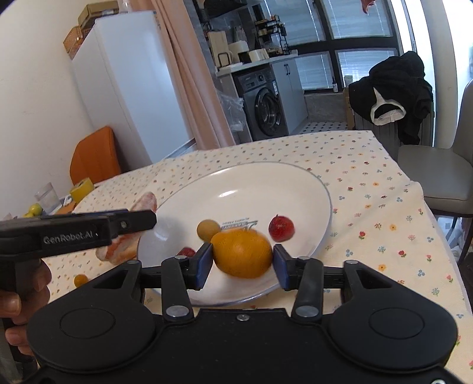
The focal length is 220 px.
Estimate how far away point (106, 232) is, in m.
0.120
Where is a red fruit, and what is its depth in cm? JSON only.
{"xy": [281, 227], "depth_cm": 20.3}
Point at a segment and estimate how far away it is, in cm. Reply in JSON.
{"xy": [146, 201], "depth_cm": 19.7}
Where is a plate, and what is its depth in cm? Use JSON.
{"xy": [251, 189], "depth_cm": 28.1}
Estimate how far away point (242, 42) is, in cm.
175.6
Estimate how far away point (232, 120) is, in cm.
145.4
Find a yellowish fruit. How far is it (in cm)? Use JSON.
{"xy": [208, 229], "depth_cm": 22.6}
